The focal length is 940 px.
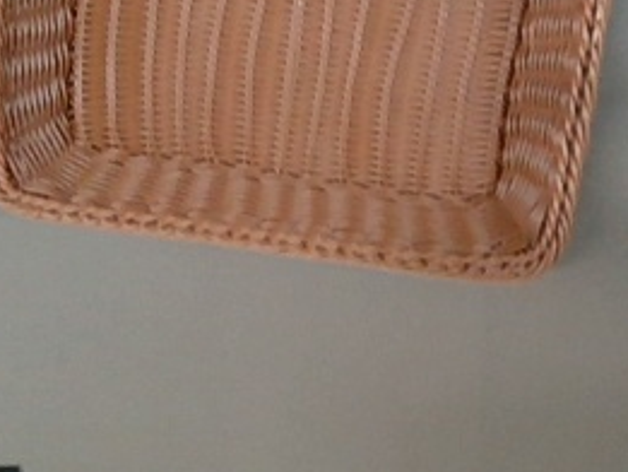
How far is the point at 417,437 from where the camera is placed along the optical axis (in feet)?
2.078

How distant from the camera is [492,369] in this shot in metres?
0.619

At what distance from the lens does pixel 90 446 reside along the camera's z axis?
0.648m

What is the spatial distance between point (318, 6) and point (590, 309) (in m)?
0.263

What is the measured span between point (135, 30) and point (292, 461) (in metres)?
0.302

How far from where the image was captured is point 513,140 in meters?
0.570

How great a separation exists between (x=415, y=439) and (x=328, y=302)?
0.112 metres

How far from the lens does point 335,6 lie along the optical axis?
56.5 cm

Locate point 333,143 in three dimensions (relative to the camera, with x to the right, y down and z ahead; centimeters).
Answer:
(1.3, -5.9, 58.7)

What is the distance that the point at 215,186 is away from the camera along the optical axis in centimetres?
58.0

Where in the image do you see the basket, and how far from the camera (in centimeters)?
[297,25], 56.9 centimeters

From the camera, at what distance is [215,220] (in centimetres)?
55.2

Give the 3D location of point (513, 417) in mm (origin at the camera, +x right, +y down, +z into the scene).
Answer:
(134, 121, 627)

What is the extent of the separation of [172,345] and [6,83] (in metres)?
0.201

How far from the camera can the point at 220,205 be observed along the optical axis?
22.22 inches
